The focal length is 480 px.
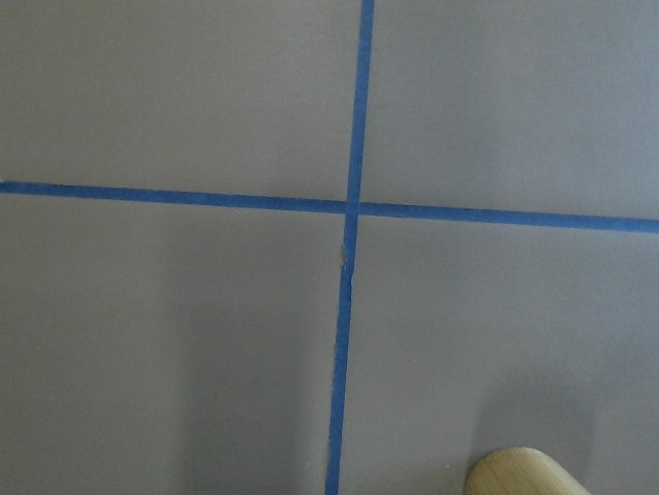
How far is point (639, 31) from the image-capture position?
367 mm

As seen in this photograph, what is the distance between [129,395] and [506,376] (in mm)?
288

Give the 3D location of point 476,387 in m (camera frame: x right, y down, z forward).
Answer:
(0.109, 0.106, 0.358)

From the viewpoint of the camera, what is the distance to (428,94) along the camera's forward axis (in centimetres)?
37.2

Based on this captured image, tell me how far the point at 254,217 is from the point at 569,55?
0.275 m

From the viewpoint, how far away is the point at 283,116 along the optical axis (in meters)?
0.375

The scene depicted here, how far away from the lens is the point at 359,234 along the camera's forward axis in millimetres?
368

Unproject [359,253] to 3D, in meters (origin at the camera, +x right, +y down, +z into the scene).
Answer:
(0.022, 0.006, 0.367)

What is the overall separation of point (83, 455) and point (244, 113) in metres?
0.293

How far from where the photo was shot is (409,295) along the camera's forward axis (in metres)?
0.364

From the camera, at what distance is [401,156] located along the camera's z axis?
37.0cm

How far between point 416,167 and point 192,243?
0.606 ft

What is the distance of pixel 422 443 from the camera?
14.06 inches

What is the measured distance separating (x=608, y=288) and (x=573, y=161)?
99 mm

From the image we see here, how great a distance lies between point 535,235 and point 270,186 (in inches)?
8.16

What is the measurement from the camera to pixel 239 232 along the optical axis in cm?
37.2

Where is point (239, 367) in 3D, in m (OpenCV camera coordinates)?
(-0.070, 0.093, 0.366)

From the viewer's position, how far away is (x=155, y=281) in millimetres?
373
